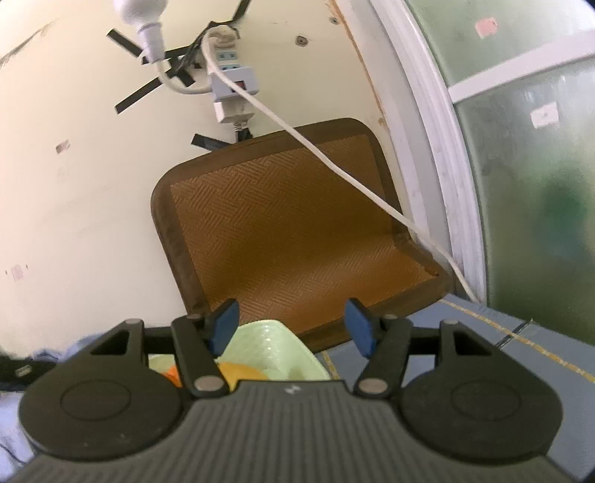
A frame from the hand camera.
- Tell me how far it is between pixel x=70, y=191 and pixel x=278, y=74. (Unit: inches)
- 15.9 inches.
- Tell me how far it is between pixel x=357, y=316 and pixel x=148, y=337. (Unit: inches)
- 3.0 inches.
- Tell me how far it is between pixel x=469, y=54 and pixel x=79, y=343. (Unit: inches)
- 27.7 inches.
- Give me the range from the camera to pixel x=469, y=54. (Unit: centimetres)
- 23.1 centimetres.
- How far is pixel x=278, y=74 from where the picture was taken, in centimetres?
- 40.5 centimetres.
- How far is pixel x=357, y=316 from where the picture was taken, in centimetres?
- 10.3 centimetres.
